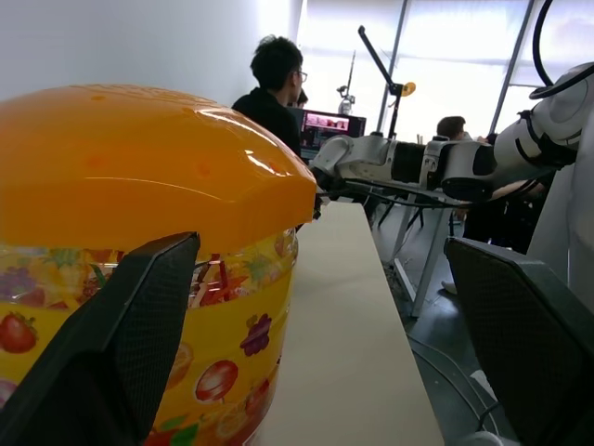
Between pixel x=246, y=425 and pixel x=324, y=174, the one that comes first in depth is pixel x=246, y=425.
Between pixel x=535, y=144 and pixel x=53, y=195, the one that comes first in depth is pixel x=53, y=195.
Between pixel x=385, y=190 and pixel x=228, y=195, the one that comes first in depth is pixel x=228, y=195.
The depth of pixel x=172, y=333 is 8.1 cm.
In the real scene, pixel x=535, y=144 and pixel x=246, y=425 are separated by 36.1 cm, point to point.
